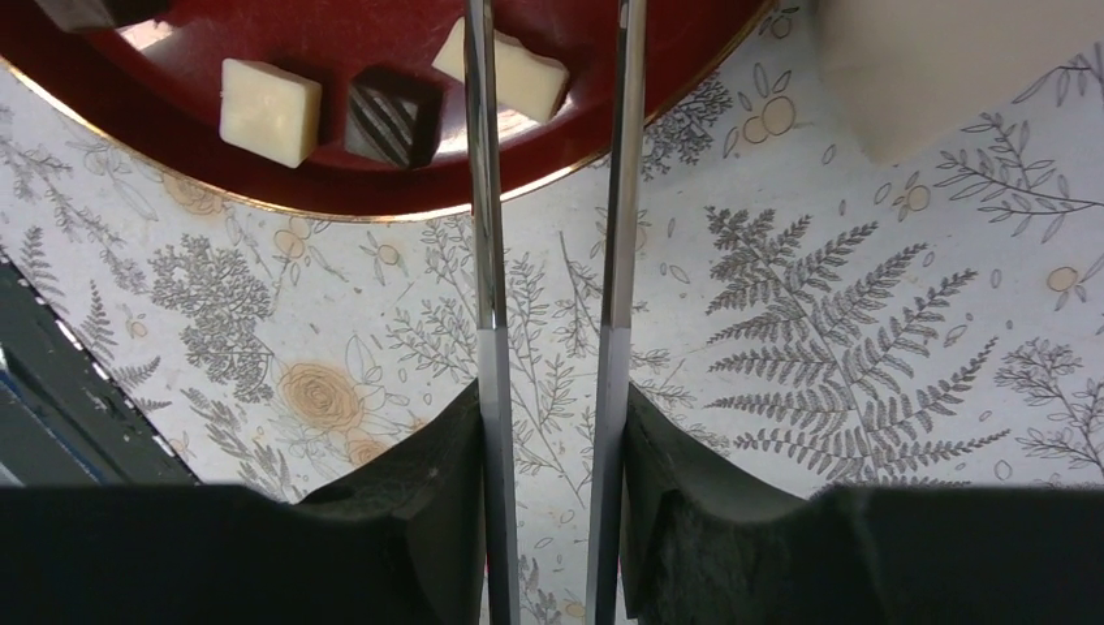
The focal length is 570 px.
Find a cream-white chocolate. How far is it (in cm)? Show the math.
Pixel: (270, 98)
Edges: (221, 109), (318, 118)
Size in the image = sqrt((318 - 221)^2 + (118 - 109)^2) = 97 px
Real size ≈ 3.0 cm
Distance from the camera = focal length * real size / size in the image = 570 * 3.0 / 97 = 17.6 cm
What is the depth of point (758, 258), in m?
0.193
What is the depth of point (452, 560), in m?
0.089
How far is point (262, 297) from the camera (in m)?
0.239
